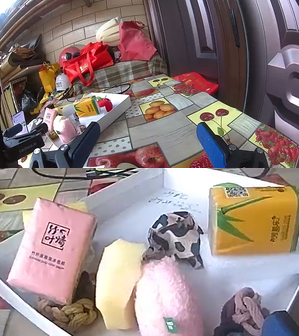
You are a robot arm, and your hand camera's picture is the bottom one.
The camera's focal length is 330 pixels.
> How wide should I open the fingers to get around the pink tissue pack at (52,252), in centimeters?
5.0cm
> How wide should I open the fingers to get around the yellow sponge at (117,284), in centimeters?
2.8cm
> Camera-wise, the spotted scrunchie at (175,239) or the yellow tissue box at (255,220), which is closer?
the yellow tissue box
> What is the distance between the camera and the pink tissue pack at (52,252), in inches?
9.4in
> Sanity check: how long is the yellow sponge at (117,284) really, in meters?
0.066m
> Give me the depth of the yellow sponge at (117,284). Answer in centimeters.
21.7cm
